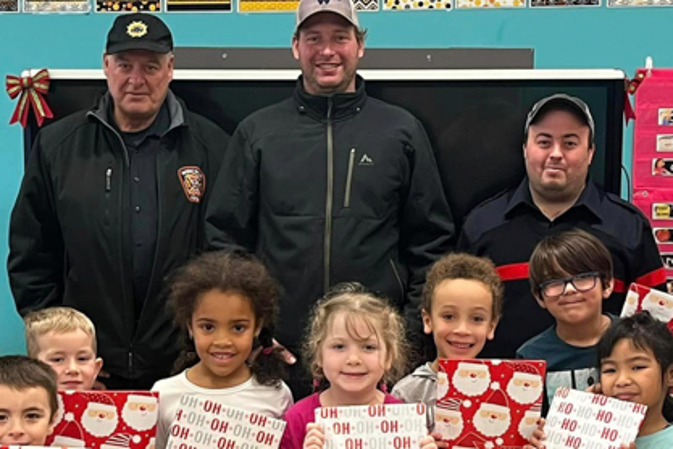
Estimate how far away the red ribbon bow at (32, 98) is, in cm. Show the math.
Edge pixels: (25, 70), (25, 128)
Real size: about 20.6 cm
Size in the image = 128 - 70 = 58 px
Focal length: about 970 px
Distance = focal length * real size / size in the image = 970 * 20.6 / 58 = 344.5 cm
